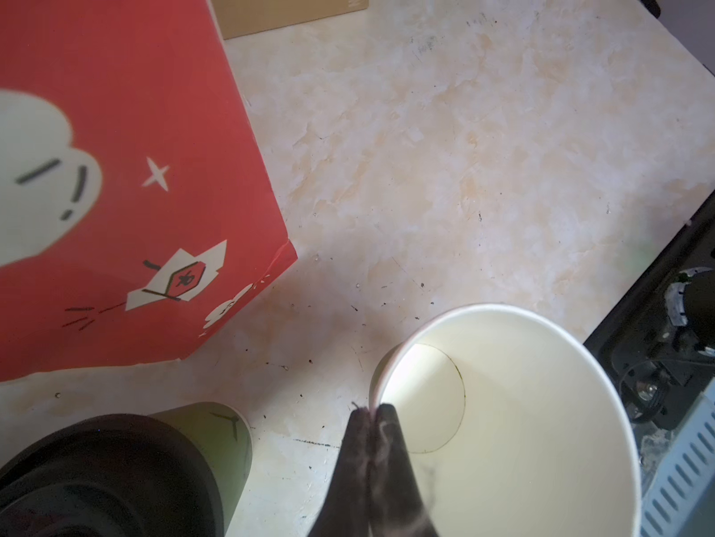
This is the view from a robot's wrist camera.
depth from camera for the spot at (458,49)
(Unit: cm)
29.9 centimeters.

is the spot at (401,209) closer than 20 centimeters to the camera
Nope.

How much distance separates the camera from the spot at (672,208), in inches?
11.1 inches.

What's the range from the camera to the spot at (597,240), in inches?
10.6 inches.

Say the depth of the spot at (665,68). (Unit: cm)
31.6 centimeters.

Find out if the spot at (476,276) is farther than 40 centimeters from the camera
Nope.

